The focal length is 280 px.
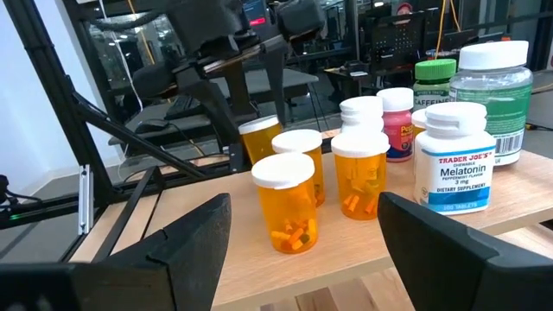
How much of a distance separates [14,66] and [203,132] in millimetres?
2746

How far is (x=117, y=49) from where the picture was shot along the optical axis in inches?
122.43

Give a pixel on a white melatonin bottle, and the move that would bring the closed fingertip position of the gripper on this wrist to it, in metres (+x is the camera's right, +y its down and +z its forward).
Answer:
(457, 160), offset (0.116, -0.016, 0.093)

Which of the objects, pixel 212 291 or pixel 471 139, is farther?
pixel 471 139

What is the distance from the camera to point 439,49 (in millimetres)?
2352

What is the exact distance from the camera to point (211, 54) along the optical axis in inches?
10.36

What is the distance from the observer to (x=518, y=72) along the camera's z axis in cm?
24.0

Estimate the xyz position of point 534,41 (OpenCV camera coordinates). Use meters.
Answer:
(3.151, -1.437, 3.478)

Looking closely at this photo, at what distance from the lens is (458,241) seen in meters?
0.066

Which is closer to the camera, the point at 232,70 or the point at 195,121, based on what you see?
the point at 232,70

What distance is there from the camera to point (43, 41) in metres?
0.525

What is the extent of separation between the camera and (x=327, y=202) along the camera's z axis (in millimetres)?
270

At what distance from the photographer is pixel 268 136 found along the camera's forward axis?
1.025 ft

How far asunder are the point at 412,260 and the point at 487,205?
0.183 meters

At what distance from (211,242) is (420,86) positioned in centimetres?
33.8

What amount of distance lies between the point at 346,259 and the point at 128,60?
3677 millimetres

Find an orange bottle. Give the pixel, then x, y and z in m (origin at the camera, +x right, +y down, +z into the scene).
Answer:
(285, 203), at (0.002, 0.032, 0.192)

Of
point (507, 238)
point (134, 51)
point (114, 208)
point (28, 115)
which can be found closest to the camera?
point (507, 238)

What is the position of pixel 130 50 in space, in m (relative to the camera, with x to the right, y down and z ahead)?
(-1.727, -1.200, 3.144)
